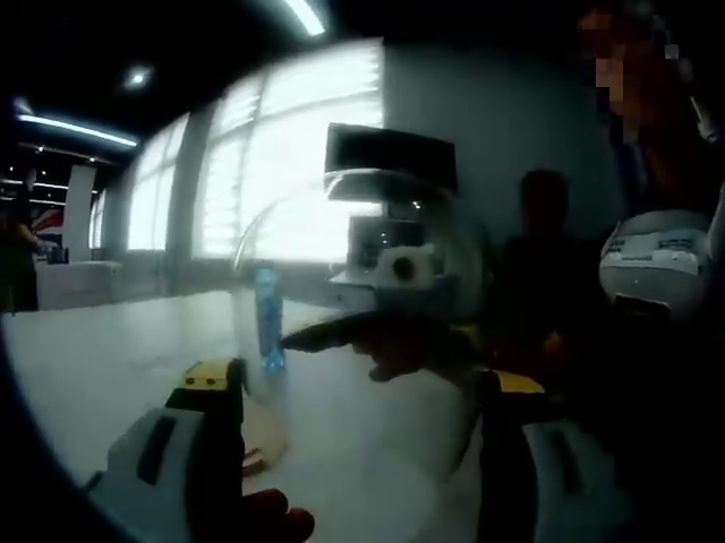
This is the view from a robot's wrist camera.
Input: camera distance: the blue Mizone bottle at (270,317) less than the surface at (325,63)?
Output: Yep.
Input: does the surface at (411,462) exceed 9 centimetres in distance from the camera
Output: Yep.
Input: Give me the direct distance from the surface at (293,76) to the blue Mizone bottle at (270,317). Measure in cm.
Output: My estimate is 216.0 centimetres.
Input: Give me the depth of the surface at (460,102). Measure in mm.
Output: 1172 millimetres.
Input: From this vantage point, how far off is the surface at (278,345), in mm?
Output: It's 424 millimetres away.
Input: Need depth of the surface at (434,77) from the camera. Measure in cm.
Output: 122.3 centimetres or so.
